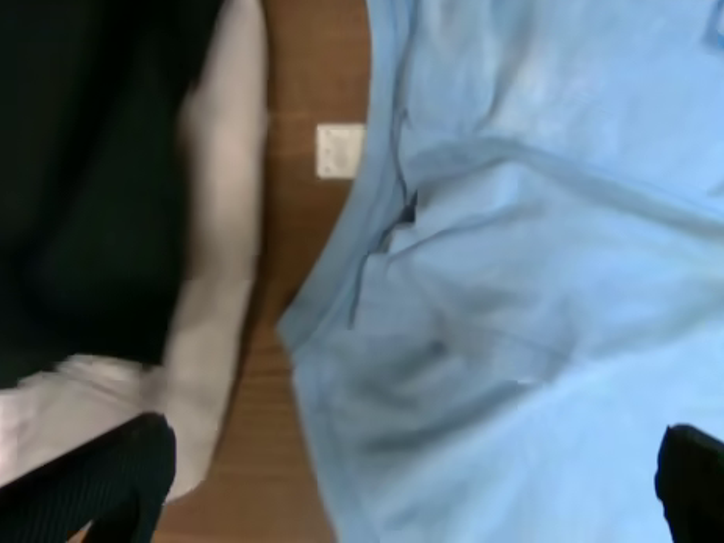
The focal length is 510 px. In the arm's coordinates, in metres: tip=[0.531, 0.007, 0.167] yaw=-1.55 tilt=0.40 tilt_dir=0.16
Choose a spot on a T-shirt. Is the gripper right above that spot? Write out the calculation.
T-shirt: at (576, 262)
Going straight down, the gripper lands at: (436, 308)
Offset right in the image ≈ 0.071 m
Offset up in the image ≈ 0.025 m
Image right, in the arm's axes = (cos(yaw), sin(yaw)) = (cos(-1.55), sin(-1.55)) = (0.021, -1.000)
Image up, in the arm's axes = (-sin(yaw), cos(yaw)) = (1.000, 0.021)
Move = offset right × image right + offset up × image up = 0.071 × (0.021, -1.000) + 0.025 × (1.000, 0.021) = (0.026, -0.070) m
Goal = tip + move = (0.531, 0.007) + (0.026, -0.070) = (0.557, -0.063) m
Distance to move = √(0.026² + (-0.070)²) = 0.075 m
Lined up (within 0.02 m)? 0.075 ≥ 0.02, so no
